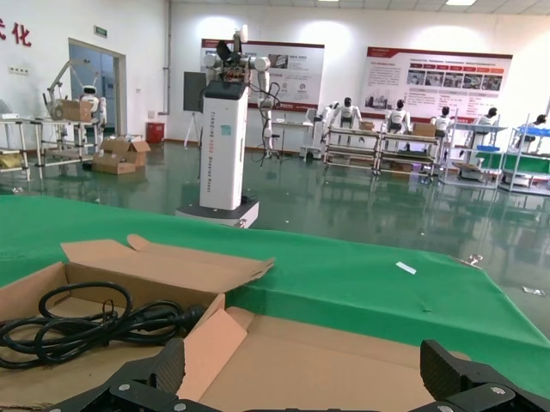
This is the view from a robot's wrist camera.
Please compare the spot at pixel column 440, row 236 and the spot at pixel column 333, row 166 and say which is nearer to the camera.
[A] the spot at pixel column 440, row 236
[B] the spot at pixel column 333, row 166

[A] the spot at pixel column 440, row 236

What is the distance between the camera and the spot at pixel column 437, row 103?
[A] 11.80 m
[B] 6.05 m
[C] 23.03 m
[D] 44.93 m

[B] 6.05 m

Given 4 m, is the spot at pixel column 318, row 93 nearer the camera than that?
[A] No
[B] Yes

[A] No

